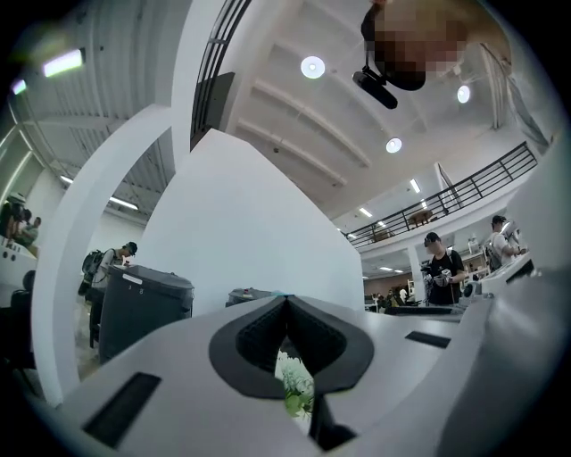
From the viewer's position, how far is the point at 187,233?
52.25 inches

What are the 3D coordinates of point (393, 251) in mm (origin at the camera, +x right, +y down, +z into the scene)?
(3725, 726, 3838)

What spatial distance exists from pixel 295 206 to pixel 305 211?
0.226 metres

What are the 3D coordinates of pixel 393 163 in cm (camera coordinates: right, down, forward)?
(437.7, -268.0, 425.8)

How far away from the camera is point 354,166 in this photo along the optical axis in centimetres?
524.3

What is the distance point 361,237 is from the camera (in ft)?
17.014

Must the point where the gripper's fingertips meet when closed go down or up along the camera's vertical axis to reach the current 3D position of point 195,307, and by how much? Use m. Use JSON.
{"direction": "down", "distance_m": 0.734}

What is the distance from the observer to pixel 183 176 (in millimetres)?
1494

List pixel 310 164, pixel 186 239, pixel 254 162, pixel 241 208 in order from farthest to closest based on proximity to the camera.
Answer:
pixel 310 164 → pixel 254 162 → pixel 241 208 → pixel 186 239

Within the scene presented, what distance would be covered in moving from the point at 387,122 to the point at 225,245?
6.090 m

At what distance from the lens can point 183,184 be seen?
146.6cm

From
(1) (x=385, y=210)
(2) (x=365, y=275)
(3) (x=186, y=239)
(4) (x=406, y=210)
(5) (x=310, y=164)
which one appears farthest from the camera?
(2) (x=365, y=275)

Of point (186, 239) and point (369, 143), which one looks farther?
point (369, 143)

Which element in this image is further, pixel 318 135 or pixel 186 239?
pixel 318 135

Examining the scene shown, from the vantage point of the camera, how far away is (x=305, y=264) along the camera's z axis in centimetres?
202.5

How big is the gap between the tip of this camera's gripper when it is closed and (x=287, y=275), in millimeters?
1783

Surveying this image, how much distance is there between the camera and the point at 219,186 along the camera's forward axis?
171.0 centimetres

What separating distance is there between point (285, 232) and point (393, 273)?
798.3 cm

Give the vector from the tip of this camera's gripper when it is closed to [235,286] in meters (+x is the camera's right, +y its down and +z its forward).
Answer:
(-0.563, 0.587, 1.291)

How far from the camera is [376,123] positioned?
350.2 cm

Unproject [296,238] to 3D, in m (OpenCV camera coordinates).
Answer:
(0.190, 0.139, 2.111)

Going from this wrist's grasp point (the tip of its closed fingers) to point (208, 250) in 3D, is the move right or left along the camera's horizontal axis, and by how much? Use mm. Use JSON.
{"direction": "left", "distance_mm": 863}

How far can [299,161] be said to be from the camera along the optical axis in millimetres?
5190

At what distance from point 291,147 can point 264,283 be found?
485.5 centimetres

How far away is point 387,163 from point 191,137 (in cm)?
652.6

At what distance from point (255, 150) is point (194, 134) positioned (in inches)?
45.90

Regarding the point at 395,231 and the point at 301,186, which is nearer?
the point at 395,231
